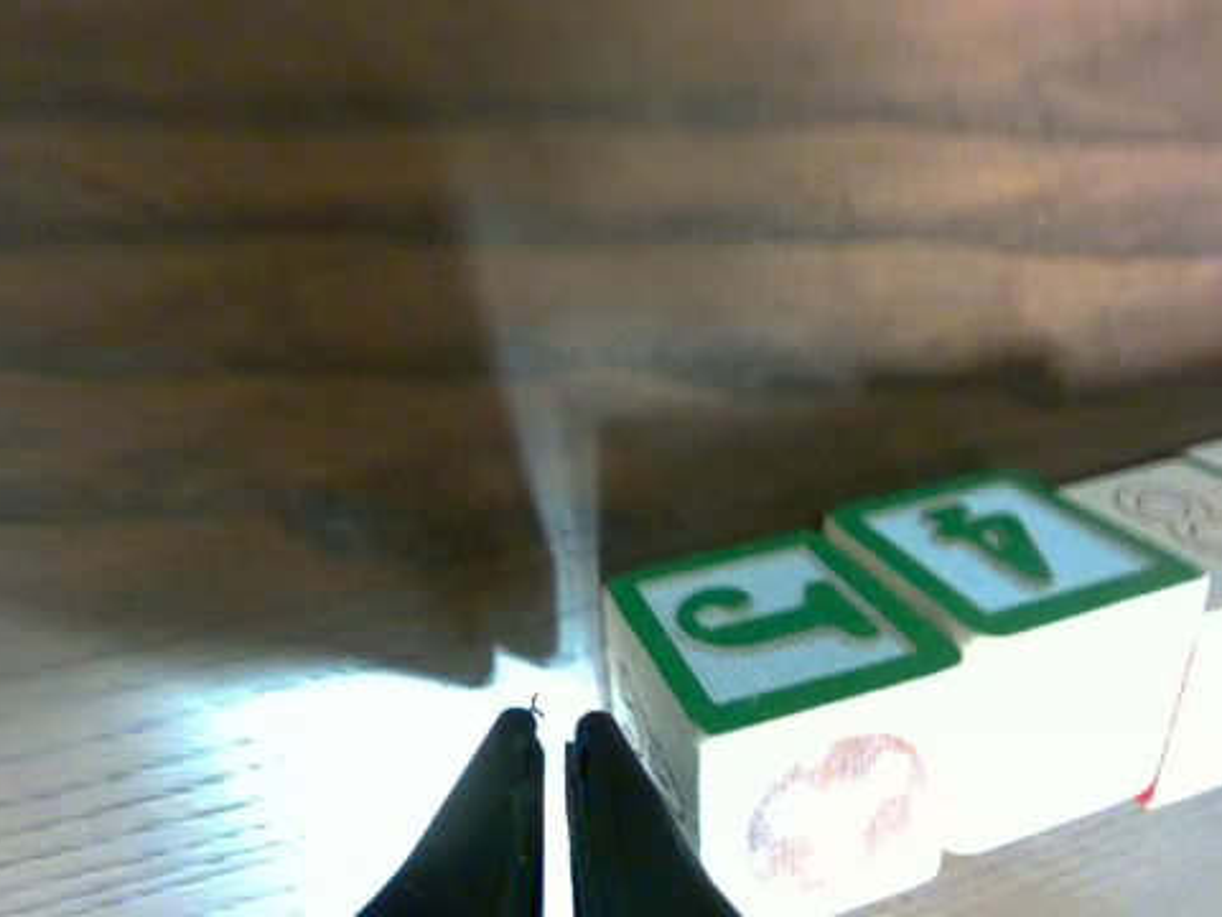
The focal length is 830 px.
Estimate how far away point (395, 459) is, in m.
0.089
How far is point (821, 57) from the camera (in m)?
0.085
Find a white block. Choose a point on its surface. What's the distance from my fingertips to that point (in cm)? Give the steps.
Where the fingertips would meet: pixel (547, 752), depth ≈ 9.5 cm
White block: pixel (1062, 599), depth ≈ 8.4 cm
Ahead = object depth − fingertip depth = 8.4 − 9.5 = -1.1 cm
Right of the fingertips ≈ 5.3 cm
Down from the fingertips ≈ -1.9 cm
Total distance = √(ahead² + right² + down²) = √((-1.1)² + 5.3² + (-1.9)²) = 5.7 cm
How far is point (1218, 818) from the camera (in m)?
0.167
